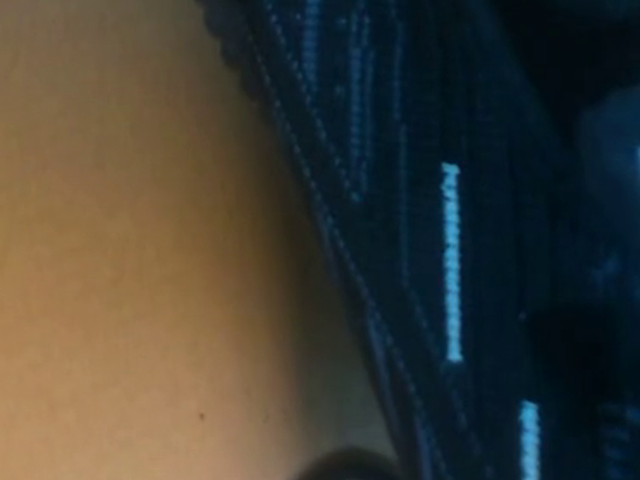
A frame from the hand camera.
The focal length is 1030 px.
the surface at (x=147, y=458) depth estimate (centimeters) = 20
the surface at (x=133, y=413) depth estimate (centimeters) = 20
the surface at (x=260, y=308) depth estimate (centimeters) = 21
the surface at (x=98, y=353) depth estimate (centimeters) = 21
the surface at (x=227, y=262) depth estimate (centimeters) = 21
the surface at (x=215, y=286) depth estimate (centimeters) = 21
